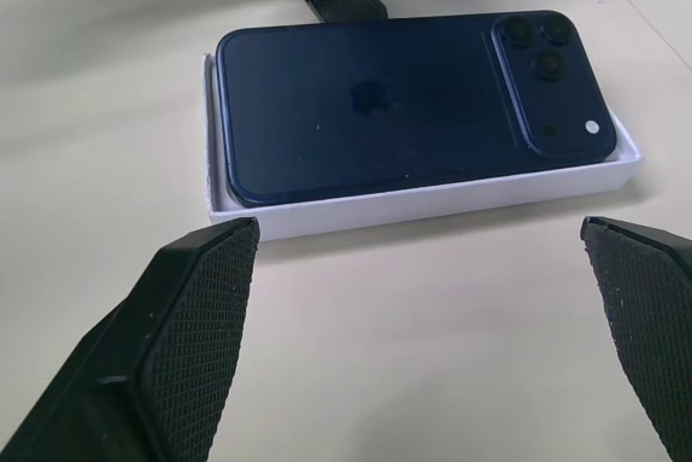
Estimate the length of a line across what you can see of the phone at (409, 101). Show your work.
Actual size ≈ 16.1 cm
Edge pixels: (224, 120), (597, 83)
Size in the image = √((597 - 224)² + (120 - 83)²) = 375 px
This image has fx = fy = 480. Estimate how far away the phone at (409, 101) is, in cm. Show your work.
Distance from the camera = focal length · actual size / size in the image = 480 · 16.1 / 375 = 20.6 cm
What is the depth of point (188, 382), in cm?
6.6
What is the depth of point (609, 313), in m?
0.091
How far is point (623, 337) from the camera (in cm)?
8.6
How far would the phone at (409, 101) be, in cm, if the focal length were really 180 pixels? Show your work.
Distance from the camera = focal length · actual size / size in the image = 180 · 16.1 / 375 = 7.7 cm
